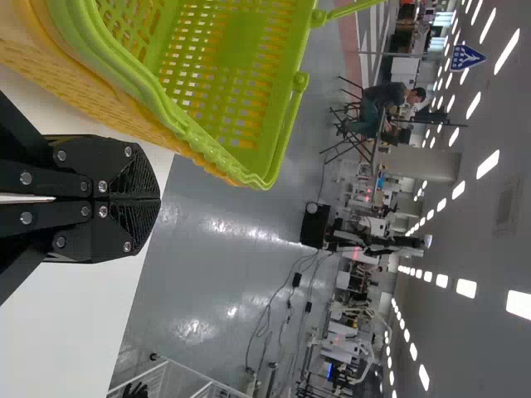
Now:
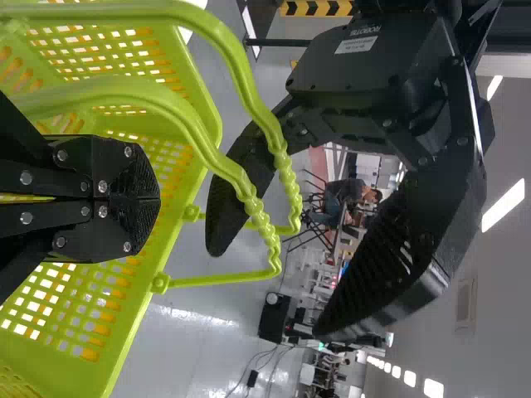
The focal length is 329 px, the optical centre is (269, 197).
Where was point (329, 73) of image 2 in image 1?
out of view
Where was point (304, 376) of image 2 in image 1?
[340, 282]
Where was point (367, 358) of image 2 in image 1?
[398, 267]
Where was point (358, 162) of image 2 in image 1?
[393, 68]
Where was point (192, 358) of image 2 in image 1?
[246, 258]
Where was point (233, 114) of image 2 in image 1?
hidden
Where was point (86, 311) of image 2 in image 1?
[237, 109]
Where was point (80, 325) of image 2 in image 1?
[235, 121]
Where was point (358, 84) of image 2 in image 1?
out of view
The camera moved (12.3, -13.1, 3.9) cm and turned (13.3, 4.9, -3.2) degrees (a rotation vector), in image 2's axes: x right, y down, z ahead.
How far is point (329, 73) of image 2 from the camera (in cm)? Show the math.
Match in image 1: out of view, so can't triangulate
Depth by eye ≈ 18.6 cm
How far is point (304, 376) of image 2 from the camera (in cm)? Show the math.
Match in image 1: (340, 282)
Lens distortion: small
Corrected for the turn = (340, 282) rotated by (-13.3, -4.9, 3.2) degrees = (309, 372)
Shift in x = 309 - 304 = 5 px, too small to triangulate
Depth by eye ≈ 798.1 cm
